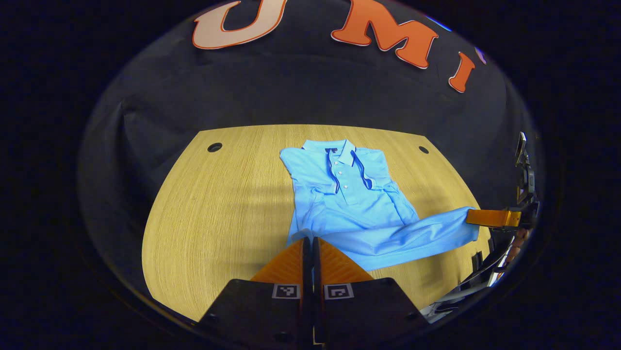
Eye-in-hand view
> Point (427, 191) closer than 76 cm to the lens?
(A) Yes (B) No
A
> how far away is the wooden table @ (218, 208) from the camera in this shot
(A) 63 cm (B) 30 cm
B
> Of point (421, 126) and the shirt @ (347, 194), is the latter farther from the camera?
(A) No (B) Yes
A
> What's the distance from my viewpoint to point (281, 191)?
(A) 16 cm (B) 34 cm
B
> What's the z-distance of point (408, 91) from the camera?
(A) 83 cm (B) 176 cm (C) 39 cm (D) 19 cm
C
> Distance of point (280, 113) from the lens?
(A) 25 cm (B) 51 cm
B
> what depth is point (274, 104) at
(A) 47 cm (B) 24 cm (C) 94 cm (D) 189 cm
A
